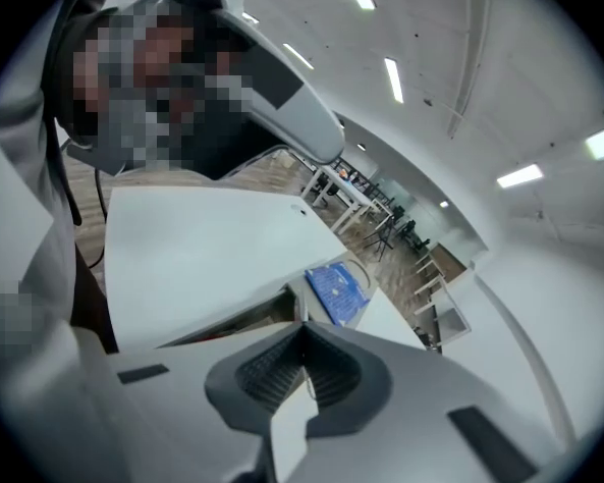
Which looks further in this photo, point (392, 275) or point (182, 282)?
point (392, 275)

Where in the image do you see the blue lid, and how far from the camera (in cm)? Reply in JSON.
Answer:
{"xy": [335, 291], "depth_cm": 22.5}

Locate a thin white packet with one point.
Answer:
[304,307]

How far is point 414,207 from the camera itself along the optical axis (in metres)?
5.075

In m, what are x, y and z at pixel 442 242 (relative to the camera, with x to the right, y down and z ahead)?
(5.380, -0.022, 4.645)

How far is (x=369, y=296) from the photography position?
11.15 inches

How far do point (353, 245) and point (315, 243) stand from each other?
240.0 cm

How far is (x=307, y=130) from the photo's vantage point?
3.07 inches

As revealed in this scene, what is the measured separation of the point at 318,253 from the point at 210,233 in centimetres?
26.9

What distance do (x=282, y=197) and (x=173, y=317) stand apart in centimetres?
47.0

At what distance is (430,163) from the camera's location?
2952 mm

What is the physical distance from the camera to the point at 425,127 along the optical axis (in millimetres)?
2769

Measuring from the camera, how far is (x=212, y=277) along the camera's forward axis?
21.3 centimetres

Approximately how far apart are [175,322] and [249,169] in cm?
279.4

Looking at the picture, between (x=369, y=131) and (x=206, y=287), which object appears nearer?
(x=206, y=287)

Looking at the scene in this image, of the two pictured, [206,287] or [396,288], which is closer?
[206,287]

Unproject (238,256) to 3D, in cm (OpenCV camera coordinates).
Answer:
(-11.5, 2.6, 26.8)

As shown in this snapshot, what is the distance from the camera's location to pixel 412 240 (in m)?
5.426

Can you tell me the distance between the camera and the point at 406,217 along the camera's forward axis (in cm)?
533.3
